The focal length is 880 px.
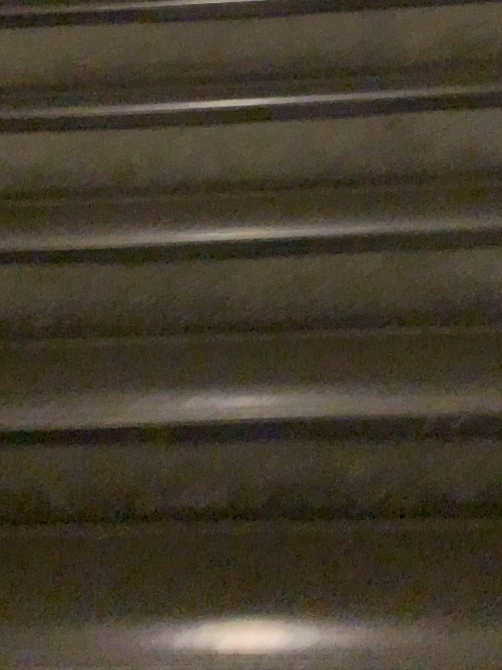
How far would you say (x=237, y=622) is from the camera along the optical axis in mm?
1060

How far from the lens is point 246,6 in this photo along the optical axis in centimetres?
176

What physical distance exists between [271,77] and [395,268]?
2.06ft

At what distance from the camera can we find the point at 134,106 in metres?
1.62

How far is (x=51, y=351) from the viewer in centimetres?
143

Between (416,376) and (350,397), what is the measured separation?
11 centimetres

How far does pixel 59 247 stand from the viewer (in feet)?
4.64

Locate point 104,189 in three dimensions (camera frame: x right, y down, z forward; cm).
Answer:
(-27, -27, 165)

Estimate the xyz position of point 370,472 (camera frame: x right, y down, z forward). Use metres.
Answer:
(0.16, 0.18, 1.21)

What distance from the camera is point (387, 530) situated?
1.20 meters

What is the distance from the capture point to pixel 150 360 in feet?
4.48

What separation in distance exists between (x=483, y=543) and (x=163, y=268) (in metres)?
0.63

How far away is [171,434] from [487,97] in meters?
0.88

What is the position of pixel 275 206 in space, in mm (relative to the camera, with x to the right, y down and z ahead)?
(42, -221, 1507)

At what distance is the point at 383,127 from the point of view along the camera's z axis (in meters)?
1.56

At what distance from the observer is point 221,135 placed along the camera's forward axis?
5.22 feet

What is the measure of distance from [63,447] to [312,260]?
470mm
